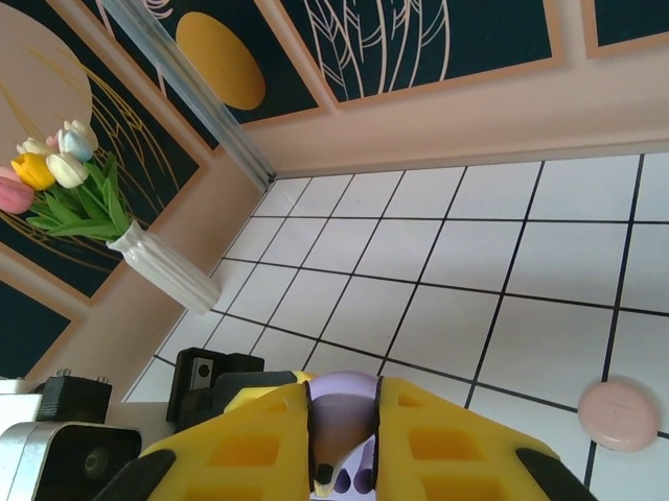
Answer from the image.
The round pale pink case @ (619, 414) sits 29.7 cm from the camera.
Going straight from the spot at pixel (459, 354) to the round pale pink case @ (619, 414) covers 14.1 cm.
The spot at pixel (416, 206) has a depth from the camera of 57.8 cm.
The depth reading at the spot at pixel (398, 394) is 8.3 cm.
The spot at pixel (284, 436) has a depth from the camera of 6.8 cm.
